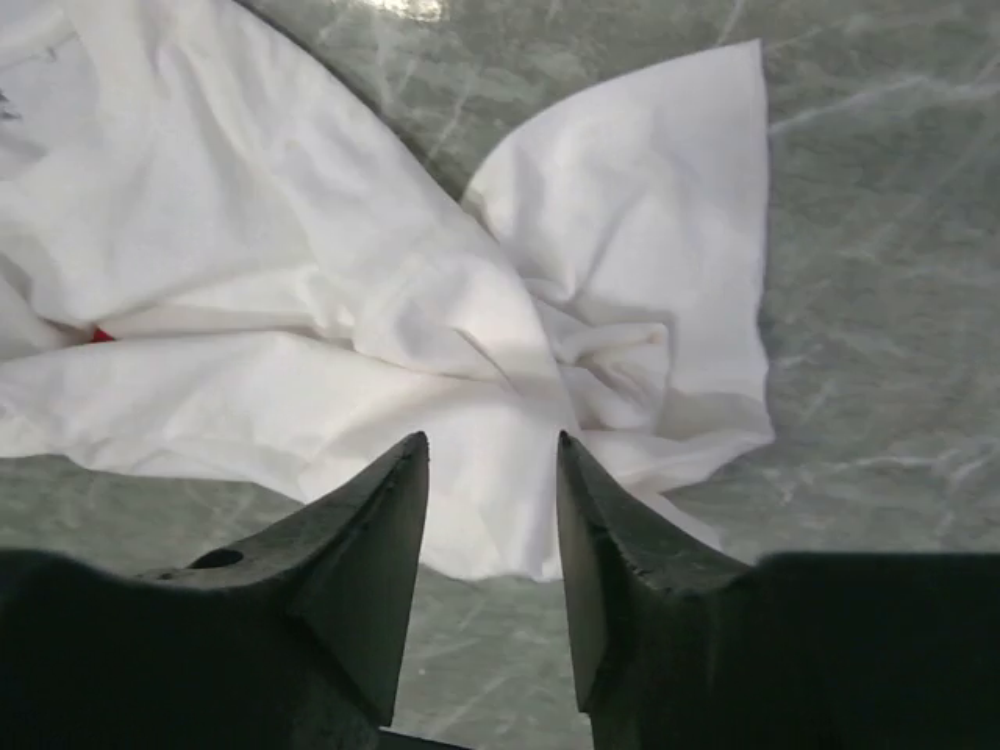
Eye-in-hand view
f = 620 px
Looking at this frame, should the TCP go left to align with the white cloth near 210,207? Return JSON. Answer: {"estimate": true}
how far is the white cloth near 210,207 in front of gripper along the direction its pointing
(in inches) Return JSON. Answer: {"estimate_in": 5.4}
